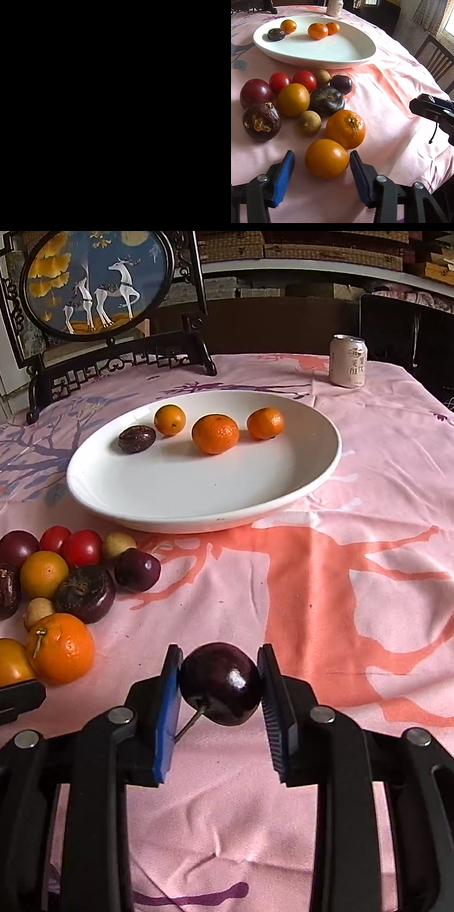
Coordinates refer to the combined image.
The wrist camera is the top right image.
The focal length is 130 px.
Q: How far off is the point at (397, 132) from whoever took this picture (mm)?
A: Approximately 175 millimeters.
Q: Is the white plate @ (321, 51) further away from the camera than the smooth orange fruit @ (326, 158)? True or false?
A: True.
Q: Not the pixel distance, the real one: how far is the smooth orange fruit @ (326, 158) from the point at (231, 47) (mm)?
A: Approximately 309 millimeters.
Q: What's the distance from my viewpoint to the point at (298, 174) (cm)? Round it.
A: Approximately 11 centimeters.
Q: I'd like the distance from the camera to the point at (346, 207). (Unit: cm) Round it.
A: Approximately 10 centimeters.
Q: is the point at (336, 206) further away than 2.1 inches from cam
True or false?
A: True.
